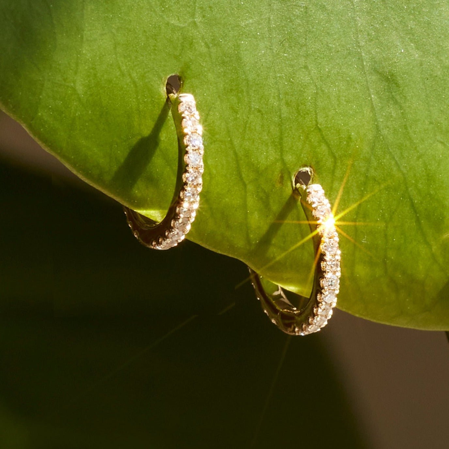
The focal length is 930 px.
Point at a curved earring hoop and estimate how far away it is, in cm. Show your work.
Position in the image: (322, 268)
Endpoints: (297, 334), (312, 169)
Size in pixels = √((312 - 297)² + (334 - 169)²) = 166 px
Real size ≈ 1.3 cm
Depth = focal length · real size / size in pixels = 930 · 1.3 / 166 = 7.3 cm
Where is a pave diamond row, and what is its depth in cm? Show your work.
Position in the image: (187, 175)
Endpoints: (175, 245), (194, 99)
Size in pixels = √((194 - 175)² + (245 - 99)²) = 147 px
Real size ≈ 1.1 cm
Depth = focal length · real size / size in pixels = 930 · 1.1 / 147 = 7.0 cm
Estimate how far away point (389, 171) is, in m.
0.07
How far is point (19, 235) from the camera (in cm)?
9.4
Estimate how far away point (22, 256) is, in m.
0.09
